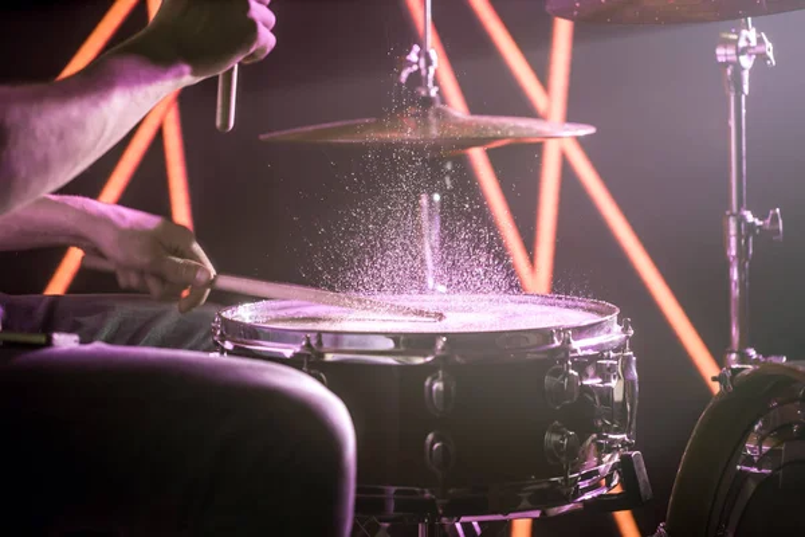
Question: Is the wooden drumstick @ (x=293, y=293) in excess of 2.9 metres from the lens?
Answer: no

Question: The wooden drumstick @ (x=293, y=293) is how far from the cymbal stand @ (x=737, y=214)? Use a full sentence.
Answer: The cymbal stand @ (x=737, y=214) and the wooden drumstick @ (x=293, y=293) are 0.59 metres apart.

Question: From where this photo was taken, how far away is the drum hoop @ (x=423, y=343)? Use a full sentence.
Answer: The drum hoop @ (x=423, y=343) appears at a camera distance of 1.20 metres.

